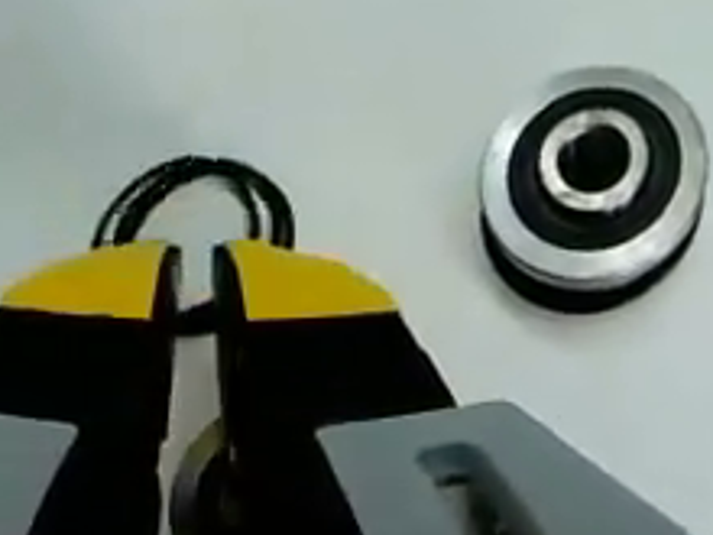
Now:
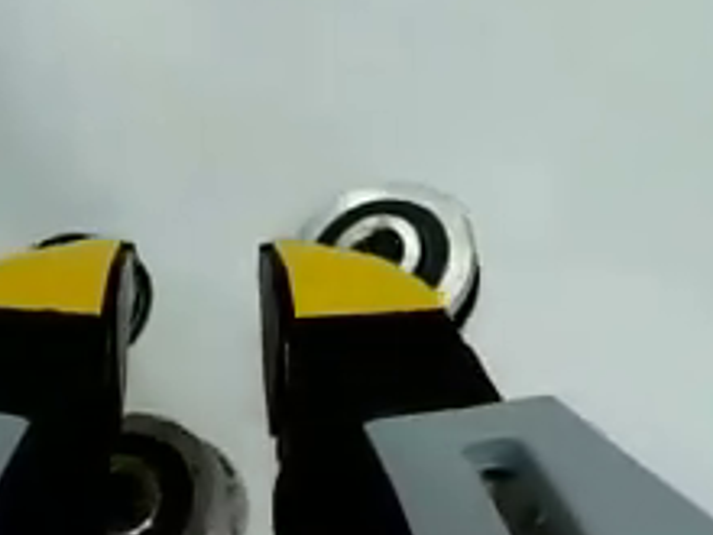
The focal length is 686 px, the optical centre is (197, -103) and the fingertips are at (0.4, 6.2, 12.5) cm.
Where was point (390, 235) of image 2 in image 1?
[608, 133]
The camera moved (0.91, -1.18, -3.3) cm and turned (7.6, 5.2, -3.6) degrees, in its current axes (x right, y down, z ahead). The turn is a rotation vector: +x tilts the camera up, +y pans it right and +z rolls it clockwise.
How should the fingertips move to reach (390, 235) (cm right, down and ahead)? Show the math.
In image 1: (608, 133)
Lens distortion: too large to triangulate
Estimated depth: about 13.2 cm
Right of the camera: about 4.2 cm
Down from the camera: about 7.3 cm
Offset = (right, down, depth) - fingertips = (4.2, 7.3, 13.2) - (0.4, 6.2, 12.5) = (3.8, 1.1, 0.7) cm
Between the fingers? maybe
